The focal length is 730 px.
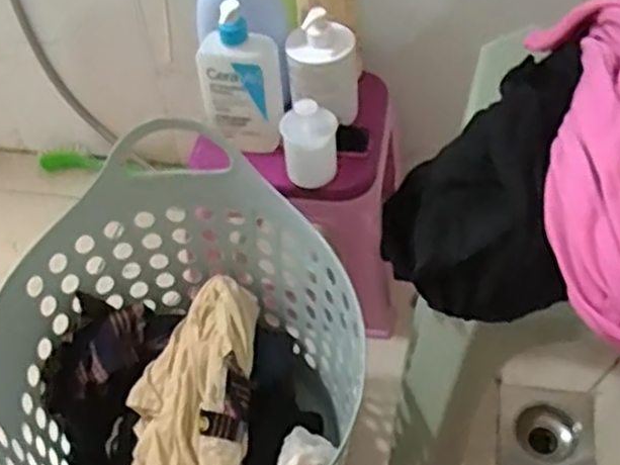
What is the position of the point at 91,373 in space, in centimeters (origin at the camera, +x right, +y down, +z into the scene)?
(-24.7, 16.0, 82.6)

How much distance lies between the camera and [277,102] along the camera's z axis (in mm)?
883

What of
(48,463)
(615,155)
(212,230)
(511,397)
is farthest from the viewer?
(511,397)

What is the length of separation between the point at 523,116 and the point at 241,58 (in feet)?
1.375

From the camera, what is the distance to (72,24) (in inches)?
47.03

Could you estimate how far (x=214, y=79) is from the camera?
2.798 feet

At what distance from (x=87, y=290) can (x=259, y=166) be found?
10.00 inches

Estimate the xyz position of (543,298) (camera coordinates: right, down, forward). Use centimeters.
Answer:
(14.9, 4.2, 46.9)

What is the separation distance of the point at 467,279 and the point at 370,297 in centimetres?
58.8

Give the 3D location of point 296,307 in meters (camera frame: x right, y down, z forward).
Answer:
(-0.016, 0.092, 0.897)

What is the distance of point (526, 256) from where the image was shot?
455 mm

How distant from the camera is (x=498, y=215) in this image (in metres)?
0.462

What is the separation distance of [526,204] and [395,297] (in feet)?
2.062

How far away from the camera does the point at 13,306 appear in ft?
2.547

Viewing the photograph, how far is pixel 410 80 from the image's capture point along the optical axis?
1.067 m

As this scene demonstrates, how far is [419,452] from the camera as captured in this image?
0.740 metres

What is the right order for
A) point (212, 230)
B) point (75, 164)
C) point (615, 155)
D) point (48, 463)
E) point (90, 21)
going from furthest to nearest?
point (75, 164) → point (90, 21) → point (212, 230) → point (48, 463) → point (615, 155)

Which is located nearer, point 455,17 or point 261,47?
point 261,47

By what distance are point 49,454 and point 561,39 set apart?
674 millimetres

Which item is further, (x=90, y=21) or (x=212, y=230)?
(x=90, y=21)

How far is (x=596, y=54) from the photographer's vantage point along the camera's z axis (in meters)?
0.490

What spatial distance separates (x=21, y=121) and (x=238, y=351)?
771mm

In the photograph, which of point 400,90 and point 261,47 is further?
point 400,90
